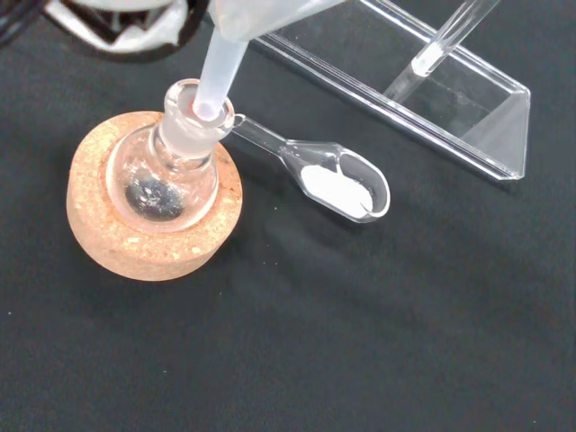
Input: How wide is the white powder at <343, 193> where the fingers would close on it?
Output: 18 millimeters
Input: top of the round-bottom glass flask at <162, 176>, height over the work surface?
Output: 90 millimeters
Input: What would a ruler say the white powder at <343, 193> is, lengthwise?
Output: 49 millimeters
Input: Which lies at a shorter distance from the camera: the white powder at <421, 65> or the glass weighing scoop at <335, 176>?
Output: the glass weighing scoop
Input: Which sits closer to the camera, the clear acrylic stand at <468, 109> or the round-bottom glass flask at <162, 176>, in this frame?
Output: the round-bottom glass flask
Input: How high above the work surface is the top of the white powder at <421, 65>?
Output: 32 millimeters
